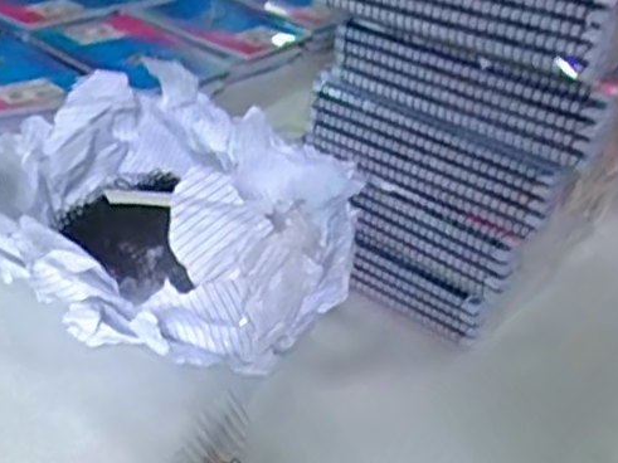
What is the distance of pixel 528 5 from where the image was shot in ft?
1.540

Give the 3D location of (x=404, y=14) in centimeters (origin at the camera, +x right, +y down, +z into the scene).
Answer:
(6.3, -14.3, 52.6)

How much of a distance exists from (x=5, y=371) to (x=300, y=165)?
265mm

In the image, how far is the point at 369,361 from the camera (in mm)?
572

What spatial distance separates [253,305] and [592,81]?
9.76 inches

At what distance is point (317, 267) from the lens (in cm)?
55.5

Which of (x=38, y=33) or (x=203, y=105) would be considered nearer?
(x=203, y=105)

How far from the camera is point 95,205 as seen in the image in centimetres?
62.3

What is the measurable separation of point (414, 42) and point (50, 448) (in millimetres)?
348

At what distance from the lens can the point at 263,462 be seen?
1.566 feet

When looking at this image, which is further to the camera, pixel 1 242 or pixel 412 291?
pixel 412 291

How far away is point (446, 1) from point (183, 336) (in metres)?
0.274

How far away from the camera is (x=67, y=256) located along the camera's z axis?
505 mm

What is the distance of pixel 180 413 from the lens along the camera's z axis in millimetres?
495

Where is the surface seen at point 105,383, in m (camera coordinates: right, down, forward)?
(-0.134, 0.100, 0.517)

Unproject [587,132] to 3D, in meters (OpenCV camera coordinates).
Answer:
(0.168, -0.060, 0.485)

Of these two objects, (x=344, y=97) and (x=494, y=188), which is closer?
(x=494, y=188)

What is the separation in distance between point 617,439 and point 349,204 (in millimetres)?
259

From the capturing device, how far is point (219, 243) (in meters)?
0.504

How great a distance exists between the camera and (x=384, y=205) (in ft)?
1.958

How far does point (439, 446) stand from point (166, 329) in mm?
193

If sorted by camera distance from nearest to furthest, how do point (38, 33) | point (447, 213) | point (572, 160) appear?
point (572, 160) → point (447, 213) → point (38, 33)

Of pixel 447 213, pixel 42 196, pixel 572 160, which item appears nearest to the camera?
pixel 572 160
